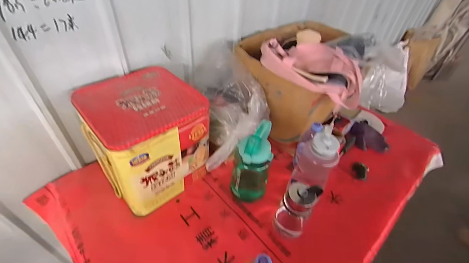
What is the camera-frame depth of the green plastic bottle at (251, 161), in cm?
65.3
